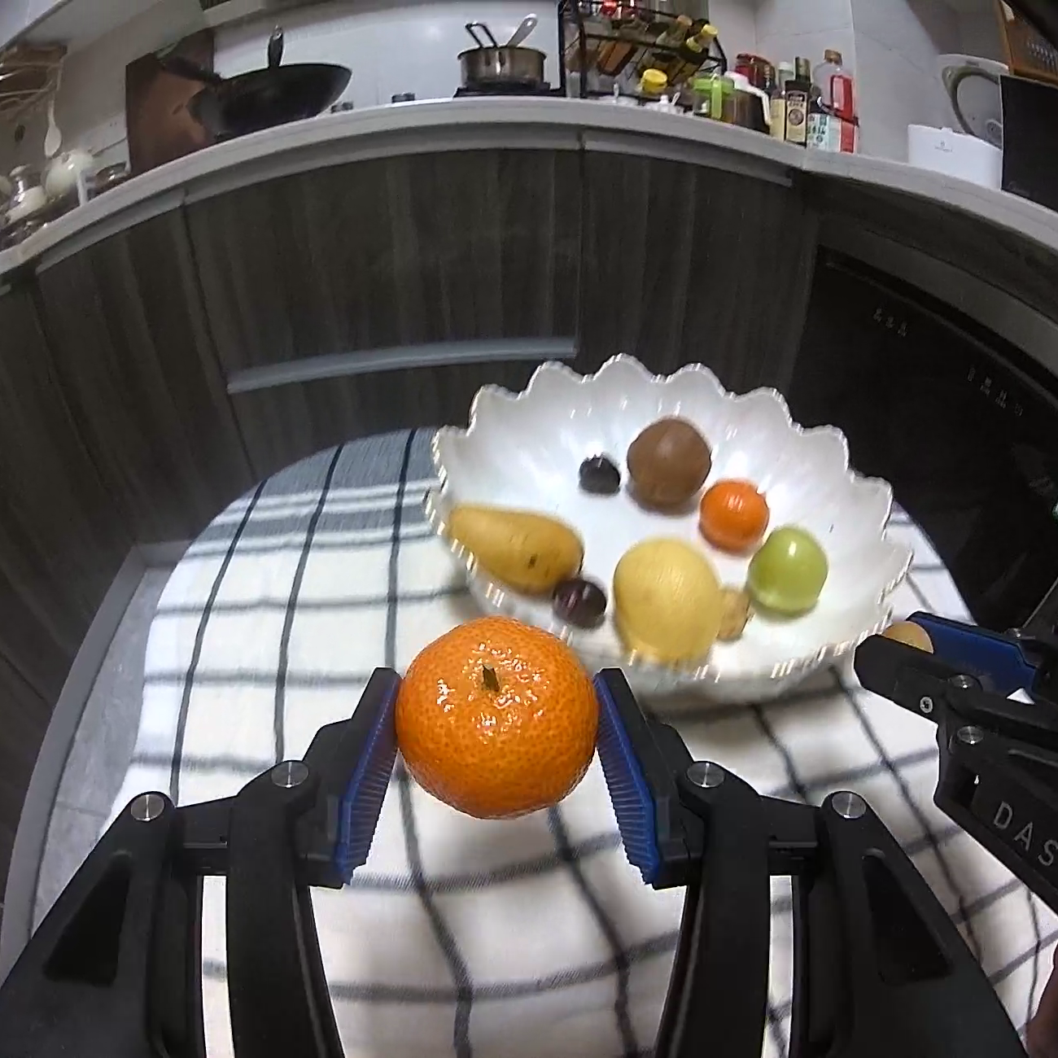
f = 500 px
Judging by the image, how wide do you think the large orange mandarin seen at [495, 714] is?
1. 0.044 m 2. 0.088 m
1. 0.044 m
